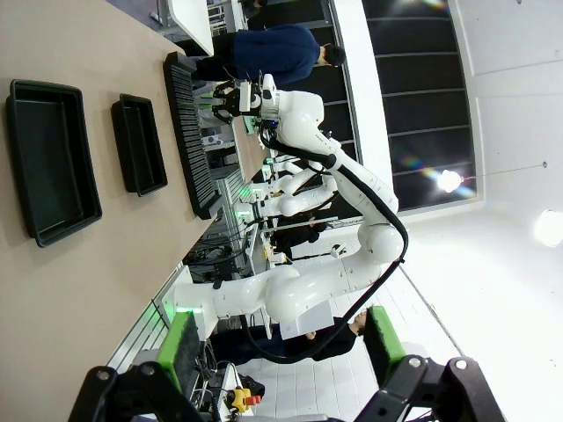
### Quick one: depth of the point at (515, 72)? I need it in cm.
~339.9cm.

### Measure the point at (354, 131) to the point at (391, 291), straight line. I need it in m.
~2.796m.

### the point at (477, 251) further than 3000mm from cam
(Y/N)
Y.

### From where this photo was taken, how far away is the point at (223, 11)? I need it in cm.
~293.4cm.

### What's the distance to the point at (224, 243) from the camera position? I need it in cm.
~205.1cm.

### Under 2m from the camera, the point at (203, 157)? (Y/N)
Y.

